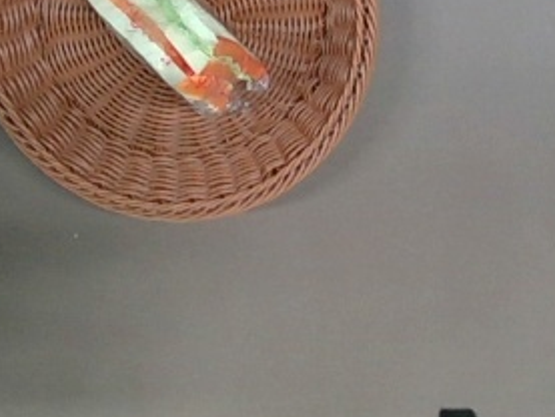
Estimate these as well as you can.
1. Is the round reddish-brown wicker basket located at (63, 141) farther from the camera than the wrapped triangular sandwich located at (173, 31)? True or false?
true
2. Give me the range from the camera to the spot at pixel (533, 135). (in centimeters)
62.7 cm
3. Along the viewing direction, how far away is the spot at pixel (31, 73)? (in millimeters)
591 mm
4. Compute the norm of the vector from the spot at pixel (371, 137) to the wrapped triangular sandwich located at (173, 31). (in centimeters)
20.3 cm
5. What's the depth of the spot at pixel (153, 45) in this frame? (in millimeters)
503 mm
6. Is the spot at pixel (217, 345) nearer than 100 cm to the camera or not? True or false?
true
